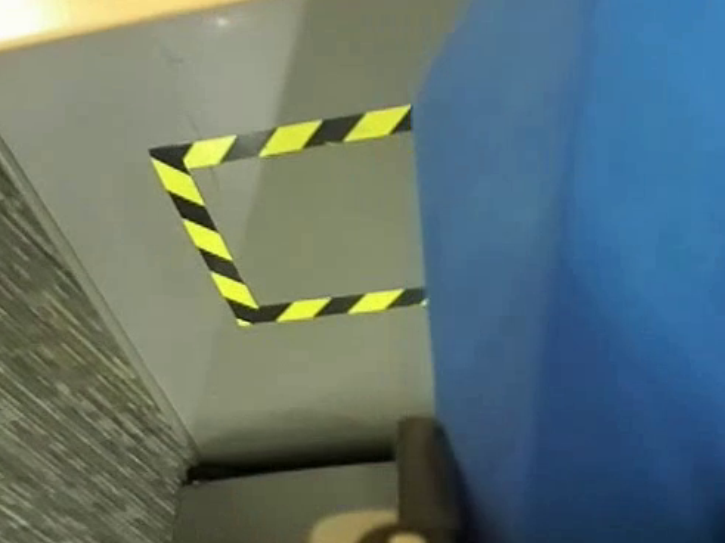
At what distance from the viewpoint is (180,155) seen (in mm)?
1746

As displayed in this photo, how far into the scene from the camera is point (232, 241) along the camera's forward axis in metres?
1.917

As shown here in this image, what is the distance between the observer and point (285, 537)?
246.2 centimetres

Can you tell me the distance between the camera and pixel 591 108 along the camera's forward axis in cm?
15.4

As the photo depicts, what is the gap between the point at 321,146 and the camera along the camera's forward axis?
5.670ft

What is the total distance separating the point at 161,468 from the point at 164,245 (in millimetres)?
773

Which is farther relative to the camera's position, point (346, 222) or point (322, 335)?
point (322, 335)

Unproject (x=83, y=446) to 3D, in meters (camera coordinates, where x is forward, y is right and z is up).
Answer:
(2.412, -0.624, -0.393)

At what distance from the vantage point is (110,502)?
102.70 inches

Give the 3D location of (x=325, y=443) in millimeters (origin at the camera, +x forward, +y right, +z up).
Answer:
(2404, -83, -387)

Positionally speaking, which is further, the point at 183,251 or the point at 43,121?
the point at 183,251

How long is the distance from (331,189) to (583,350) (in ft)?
5.467

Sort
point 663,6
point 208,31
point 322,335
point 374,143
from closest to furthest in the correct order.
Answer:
point 663,6, point 208,31, point 374,143, point 322,335

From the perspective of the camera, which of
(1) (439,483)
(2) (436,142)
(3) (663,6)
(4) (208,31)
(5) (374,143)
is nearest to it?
(1) (439,483)

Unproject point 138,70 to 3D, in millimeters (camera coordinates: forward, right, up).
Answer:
(1618, -325, 290)

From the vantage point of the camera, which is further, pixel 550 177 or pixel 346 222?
pixel 346 222

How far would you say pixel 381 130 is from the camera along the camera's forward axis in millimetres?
1694

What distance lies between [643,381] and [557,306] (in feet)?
0.050

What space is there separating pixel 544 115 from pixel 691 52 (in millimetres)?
23

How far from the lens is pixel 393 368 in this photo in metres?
2.182

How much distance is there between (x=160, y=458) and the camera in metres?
2.454

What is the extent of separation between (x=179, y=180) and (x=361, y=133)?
12.44 inches
